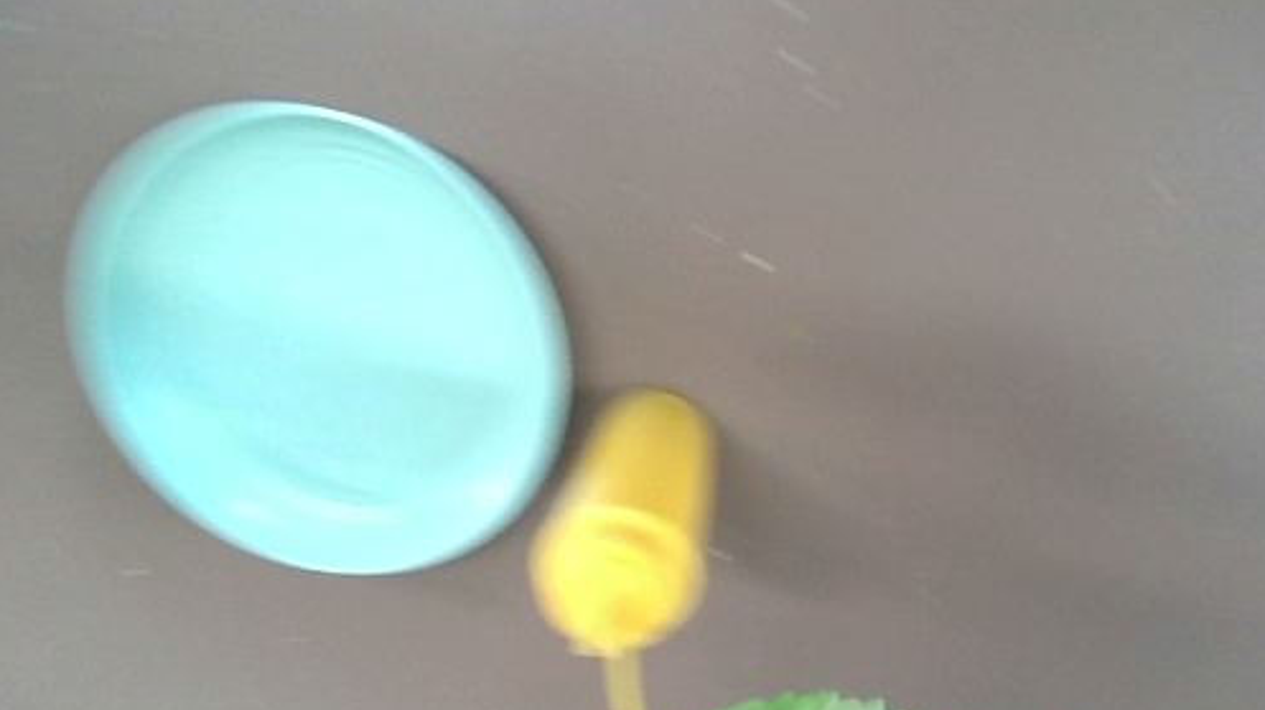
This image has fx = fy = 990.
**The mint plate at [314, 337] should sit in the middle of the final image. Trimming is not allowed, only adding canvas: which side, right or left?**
left

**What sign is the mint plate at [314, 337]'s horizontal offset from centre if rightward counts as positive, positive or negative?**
negative

